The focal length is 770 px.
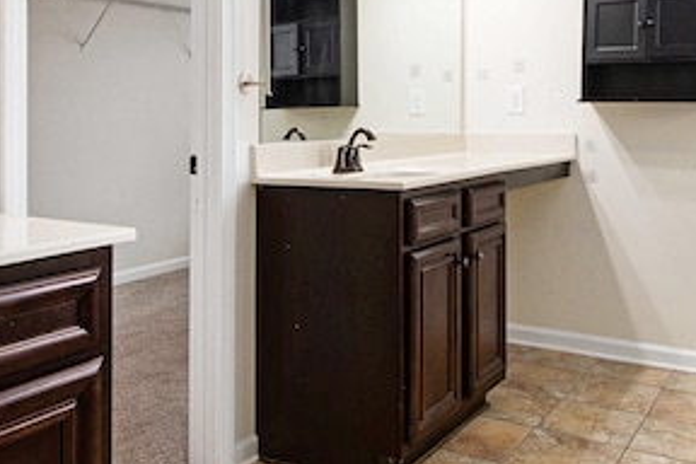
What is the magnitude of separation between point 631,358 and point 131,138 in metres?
3.60

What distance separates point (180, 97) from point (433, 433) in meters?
3.89

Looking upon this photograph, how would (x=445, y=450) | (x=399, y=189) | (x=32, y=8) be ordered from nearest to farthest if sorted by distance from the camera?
(x=399, y=189) → (x=445, y=450) → (x=32, y=8)

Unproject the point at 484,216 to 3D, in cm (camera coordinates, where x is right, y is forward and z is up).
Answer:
(50, 282, 6)

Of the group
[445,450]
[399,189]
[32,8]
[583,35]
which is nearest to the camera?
[399,189]

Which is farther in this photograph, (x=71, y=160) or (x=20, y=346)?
(x=71, y=160)

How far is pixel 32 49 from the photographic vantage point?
15.5 feet

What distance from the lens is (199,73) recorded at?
93.8 inches

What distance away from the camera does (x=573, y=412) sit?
3005 millimetres

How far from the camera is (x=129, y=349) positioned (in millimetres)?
3868

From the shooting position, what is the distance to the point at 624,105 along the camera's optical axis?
11.3ft

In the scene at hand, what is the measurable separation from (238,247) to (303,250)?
0.72ft

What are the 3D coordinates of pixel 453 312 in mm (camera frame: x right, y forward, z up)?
(355, 2618, -265)

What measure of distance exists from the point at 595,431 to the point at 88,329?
2.03 metres

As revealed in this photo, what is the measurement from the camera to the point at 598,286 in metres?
3.63

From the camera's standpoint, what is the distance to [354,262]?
235 centimetres

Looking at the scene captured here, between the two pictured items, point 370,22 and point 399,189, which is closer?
point 399,189

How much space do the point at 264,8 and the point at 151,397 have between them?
1.64 metres

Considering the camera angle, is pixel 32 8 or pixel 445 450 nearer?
pixel 445 450

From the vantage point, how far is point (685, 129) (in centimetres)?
331

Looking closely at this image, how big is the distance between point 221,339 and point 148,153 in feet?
11.1

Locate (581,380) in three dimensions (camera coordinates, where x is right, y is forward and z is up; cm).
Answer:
(100, 335, -63)

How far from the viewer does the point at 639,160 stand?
136 inches
